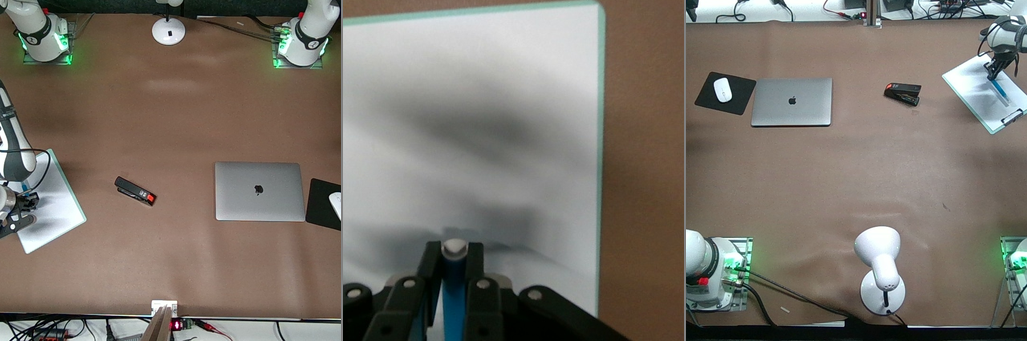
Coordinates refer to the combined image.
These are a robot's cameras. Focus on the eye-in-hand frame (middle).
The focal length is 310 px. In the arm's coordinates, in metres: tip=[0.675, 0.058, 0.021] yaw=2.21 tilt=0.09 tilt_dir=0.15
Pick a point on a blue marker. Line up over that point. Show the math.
Blue marker: at (454, 297)
Spot straight below the gripper: (455, 262)
Offset right in the image ~ 0.000 m
Offset up in the image ~ -0.008 m
Image right, in the arm's axes = (cos(yaw), sin(yaw)) = (cos(2.21), sin(2.21)) = (-0.597, 0.803)
Image up, in the arm's axes = (-sin(yaw), cos(yaw)) = (-0.803, -0.597)
Move = offset right * image right + offset up * image up = 0.000 * (-0.597, 0.803) + (-0.008) * (-0.803, -0.597) = (0.006, 0.005) m
New position = tip + move = (0.675, 0.058) + (0.006, 0.005) = (0.681, 0.063) m
Distance to move = sqrt(0.006**2 + 0.005**2) = 0.008 m
Already lined up (within 0.02 m)? 0.008 < 0.02, so yes
